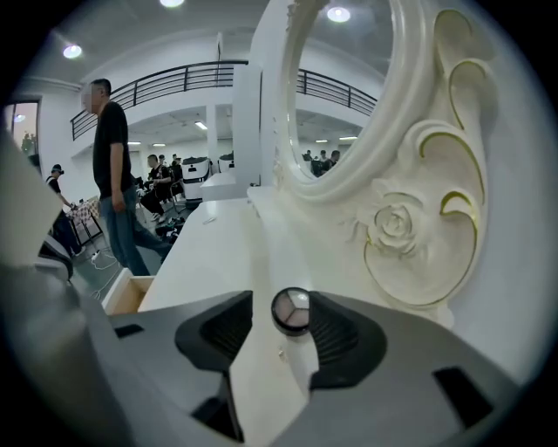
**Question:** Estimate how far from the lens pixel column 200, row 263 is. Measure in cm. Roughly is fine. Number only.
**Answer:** 31

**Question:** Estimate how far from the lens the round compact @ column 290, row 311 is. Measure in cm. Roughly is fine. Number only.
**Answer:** 12

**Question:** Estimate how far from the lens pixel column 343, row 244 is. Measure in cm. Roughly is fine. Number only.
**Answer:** 21

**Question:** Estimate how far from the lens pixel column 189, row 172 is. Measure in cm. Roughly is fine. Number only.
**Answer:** 223

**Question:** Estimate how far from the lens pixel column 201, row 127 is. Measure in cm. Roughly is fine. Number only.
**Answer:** 335

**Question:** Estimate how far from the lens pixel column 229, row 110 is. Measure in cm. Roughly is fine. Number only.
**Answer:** 279

